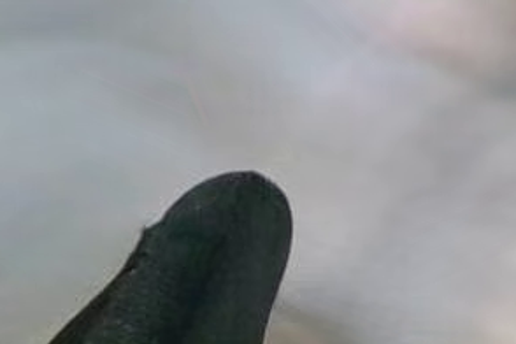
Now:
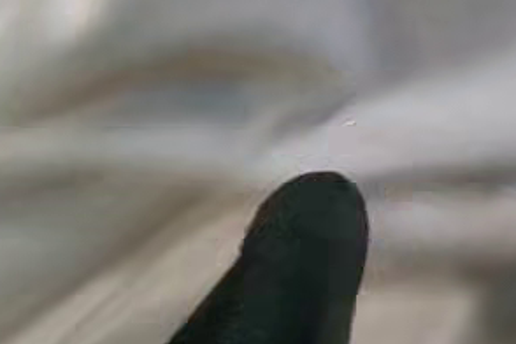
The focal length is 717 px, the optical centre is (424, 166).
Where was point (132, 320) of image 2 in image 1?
out of view
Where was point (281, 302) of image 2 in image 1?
on the gripper
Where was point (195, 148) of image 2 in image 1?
out of view
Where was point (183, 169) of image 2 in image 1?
out of view
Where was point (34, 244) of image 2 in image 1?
out of view
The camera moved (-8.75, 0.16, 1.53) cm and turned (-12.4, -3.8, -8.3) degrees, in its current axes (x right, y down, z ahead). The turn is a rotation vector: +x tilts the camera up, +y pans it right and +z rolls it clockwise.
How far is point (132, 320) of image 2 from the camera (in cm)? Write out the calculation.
In image 1: out of view, so can't triangulate
Estimated depth ≈ 12.1 cm
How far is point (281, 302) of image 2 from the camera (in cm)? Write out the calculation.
In image 1: it moves with the camera, so can't triangulate
Estimated depth ≈ 7.1 cm
